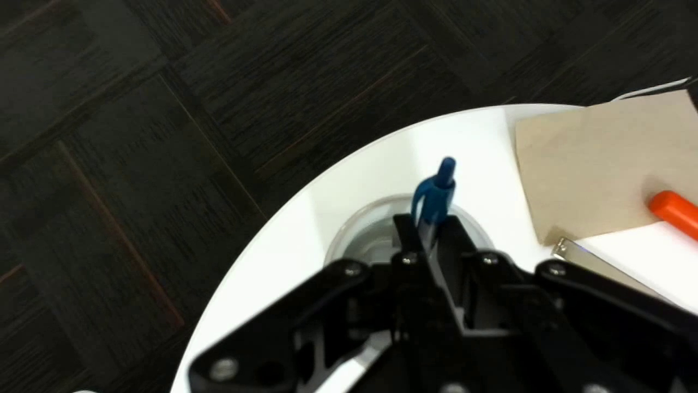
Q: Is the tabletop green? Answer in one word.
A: No
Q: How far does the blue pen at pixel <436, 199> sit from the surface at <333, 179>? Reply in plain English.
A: Looks like 17.1 cm.
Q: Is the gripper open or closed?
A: The gripper is closed around a blue-capped object.
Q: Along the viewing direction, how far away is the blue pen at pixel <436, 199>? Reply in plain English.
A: About 15.9 cm from the camera.
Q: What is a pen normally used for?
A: A pen is normally used for writing or drawing.
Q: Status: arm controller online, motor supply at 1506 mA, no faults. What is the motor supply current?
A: 1506 mA
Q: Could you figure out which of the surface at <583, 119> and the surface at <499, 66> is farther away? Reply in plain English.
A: The surface at <499, 66> lies farther out.
